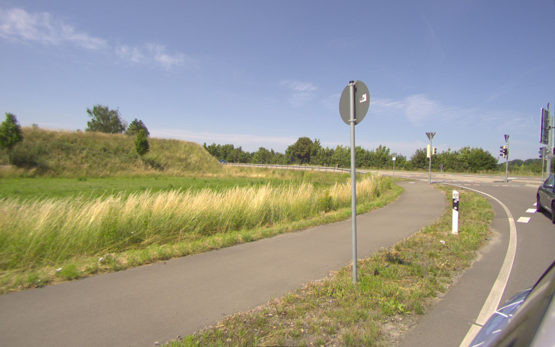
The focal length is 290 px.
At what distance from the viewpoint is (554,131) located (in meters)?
26.0

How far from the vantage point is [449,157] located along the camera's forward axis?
183ft

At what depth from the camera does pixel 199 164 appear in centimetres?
5626

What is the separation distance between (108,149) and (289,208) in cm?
4252

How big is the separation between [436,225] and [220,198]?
639 centimetres

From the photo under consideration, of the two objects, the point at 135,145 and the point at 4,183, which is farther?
the point at 135,145

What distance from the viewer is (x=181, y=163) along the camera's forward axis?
170ft

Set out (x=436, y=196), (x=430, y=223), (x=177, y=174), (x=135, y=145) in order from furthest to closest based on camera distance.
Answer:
(x=177, y=174) > (x=135, y=145) > (x=436, y=196) > (x=430, y=223)

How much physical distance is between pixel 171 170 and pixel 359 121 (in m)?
47.8

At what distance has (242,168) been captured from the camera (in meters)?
67.2

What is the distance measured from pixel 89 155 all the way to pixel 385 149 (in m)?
60.4

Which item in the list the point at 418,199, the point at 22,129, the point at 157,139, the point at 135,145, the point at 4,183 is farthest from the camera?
the point at 157,139

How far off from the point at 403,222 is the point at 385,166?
203 ft

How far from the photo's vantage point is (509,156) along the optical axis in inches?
1089

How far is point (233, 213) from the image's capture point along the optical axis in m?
8.19

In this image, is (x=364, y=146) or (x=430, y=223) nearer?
(x=430, y=223)

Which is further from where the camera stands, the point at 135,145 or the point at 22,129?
the point at 135,145

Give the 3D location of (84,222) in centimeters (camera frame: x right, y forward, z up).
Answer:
(-400, 606, -106)

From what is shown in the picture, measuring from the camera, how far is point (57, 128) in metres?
41.2

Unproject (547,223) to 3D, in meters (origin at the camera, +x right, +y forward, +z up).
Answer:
(7.96, 8.34, -1.50)

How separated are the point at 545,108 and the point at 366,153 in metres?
45.1

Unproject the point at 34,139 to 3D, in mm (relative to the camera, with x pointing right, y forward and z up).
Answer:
(-30782, 36942, 3808)

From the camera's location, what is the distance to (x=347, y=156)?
75582 millimetres
